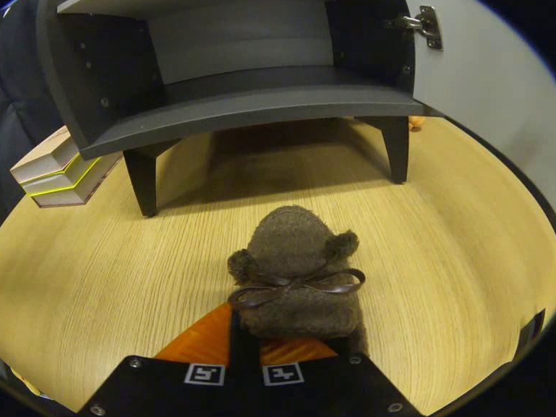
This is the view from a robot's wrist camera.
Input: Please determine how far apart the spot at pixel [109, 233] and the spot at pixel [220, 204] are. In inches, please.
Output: 3.7 inches
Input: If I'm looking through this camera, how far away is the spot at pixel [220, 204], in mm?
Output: 167 millimeters
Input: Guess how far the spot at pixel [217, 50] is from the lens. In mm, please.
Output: 197 millimeters
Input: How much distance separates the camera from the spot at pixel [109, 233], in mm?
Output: 150 millimeters
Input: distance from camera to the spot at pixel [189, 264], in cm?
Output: 13.0 centimeters
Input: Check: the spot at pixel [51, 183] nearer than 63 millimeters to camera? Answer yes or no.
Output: No
